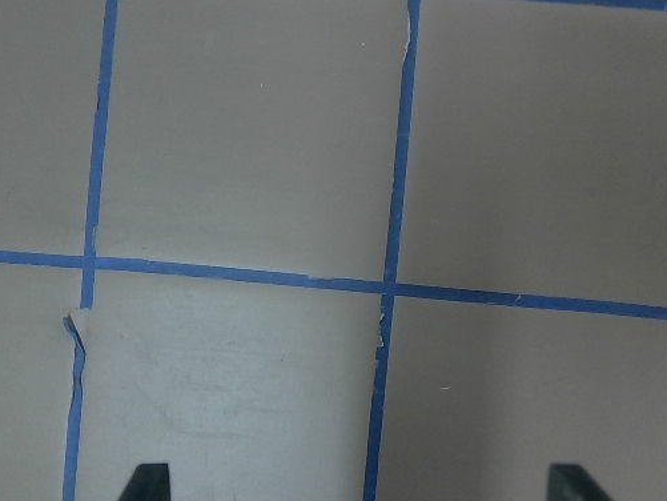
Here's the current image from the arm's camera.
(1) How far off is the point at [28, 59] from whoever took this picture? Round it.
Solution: Roughly 49 cm from the viewpoint.
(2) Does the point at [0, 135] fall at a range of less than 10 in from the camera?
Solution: Nope
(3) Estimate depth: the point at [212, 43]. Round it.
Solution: 49 cm.
